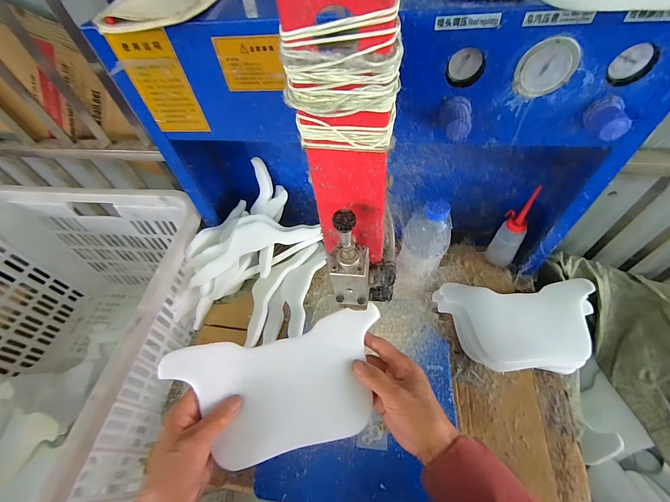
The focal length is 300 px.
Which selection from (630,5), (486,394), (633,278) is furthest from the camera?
(633,278)

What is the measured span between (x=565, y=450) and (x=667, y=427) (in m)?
0.29

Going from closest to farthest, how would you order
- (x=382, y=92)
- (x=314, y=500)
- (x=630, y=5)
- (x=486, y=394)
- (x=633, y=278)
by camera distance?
(x=382, y=92) < (x=630, y=5) < (x=314, y=500) < (x=486, y=394) < (x=633, y=278)

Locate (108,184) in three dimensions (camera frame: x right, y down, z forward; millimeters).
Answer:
(-604, -178, 810)

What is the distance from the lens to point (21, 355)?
775 millimetres

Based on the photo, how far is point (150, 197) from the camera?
65.8 centimetres

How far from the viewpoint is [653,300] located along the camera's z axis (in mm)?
661

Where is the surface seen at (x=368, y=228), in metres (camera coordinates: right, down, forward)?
(0.031, -0.020, 0.276)

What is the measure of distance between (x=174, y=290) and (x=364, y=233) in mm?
481

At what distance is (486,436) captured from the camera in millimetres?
460

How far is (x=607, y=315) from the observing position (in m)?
0.65

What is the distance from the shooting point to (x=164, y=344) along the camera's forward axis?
1.915ft

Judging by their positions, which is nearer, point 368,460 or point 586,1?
point 586,1

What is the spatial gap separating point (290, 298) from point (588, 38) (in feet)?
1.78

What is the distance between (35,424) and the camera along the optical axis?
1.973ft

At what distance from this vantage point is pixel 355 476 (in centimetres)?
44.7

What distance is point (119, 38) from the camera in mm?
356

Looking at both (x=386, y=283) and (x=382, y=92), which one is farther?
(x=386, y=283)

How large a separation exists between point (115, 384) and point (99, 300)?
0.65m

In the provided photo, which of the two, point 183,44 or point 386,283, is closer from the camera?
point 386,283

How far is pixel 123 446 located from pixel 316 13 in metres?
0.66

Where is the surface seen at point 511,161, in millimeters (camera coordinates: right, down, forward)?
(310, -158, 534)

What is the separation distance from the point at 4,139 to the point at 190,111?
661mm
